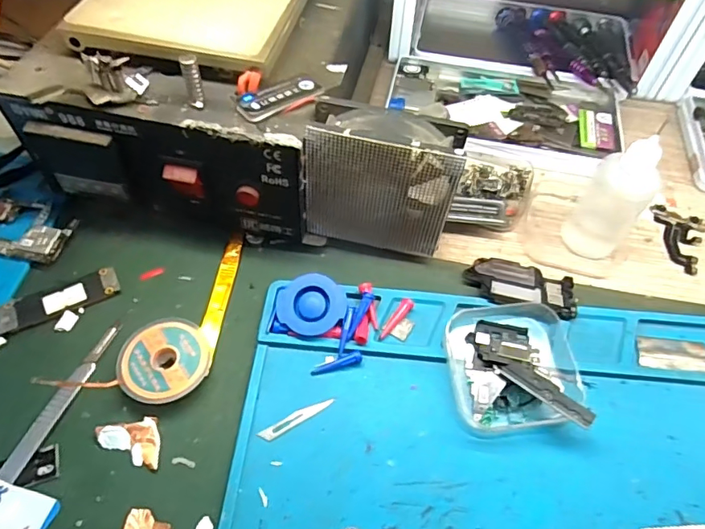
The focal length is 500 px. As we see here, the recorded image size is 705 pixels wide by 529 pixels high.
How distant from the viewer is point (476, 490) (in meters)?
0.234

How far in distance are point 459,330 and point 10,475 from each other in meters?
0.228

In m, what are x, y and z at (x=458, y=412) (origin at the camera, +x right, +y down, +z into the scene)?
(0.053, 0.075, 0.251)

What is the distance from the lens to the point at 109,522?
0.731 ft

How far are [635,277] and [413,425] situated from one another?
173 millimetres

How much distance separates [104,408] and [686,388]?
0.300 metres

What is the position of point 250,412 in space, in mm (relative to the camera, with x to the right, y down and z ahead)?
(-51, 75, 251)

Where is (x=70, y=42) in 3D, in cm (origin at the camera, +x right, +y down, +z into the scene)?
(-14.7, -11.5, 25.9)

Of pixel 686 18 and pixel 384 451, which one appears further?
pixel 686 18

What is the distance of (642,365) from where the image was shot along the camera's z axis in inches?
10.68

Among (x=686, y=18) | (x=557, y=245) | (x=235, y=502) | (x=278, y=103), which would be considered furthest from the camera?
(x=686, y=18)

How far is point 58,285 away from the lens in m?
0.286

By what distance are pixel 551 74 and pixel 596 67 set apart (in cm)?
3.9

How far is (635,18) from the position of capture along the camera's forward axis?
44.2 cm

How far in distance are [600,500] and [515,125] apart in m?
0.262

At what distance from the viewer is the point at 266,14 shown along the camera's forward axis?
0.902 ft

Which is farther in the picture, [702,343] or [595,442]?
[702,343]

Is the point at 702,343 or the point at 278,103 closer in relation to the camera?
the point at 278,103

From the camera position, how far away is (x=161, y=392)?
247 mm

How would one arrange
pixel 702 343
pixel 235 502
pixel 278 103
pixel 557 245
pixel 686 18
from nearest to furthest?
pixel 235 502, pixel 278 103, pixel 702 343, pixel 557 245, pixel 686 18

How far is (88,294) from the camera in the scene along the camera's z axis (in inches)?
11.21

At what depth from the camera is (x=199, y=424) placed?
248mm

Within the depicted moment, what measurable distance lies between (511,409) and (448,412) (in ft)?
0.108
